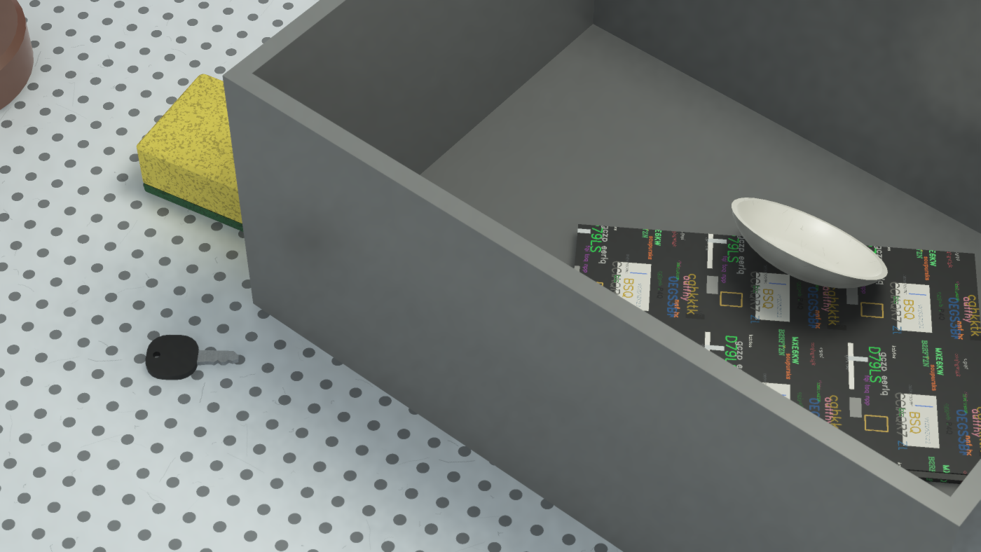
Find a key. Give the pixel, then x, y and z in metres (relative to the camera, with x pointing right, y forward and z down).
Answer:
[181,357], at (-0.162, 1.040, 0.043)

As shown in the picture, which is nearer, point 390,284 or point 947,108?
point 390,284

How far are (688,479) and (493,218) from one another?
0.869 ft

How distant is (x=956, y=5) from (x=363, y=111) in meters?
0.310

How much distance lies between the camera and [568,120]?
115.6cm

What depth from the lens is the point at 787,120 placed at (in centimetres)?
114.8

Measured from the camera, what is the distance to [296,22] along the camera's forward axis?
0.964 metres

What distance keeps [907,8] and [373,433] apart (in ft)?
1.162

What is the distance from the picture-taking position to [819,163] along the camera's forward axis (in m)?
1.135

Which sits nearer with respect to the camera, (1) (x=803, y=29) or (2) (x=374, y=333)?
(2) (x=374, y=333)

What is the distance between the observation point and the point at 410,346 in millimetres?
983

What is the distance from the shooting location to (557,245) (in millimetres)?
1093

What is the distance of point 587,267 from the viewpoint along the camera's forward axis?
1.071 m

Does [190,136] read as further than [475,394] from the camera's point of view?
Yes

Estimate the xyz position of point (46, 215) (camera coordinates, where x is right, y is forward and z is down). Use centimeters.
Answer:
(-24.8, 111.0, -3.4)

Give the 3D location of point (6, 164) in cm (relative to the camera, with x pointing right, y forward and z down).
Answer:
(-27.7, 113.4, -6.3)

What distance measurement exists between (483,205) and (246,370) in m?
0.169

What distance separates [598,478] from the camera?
941 millimetres
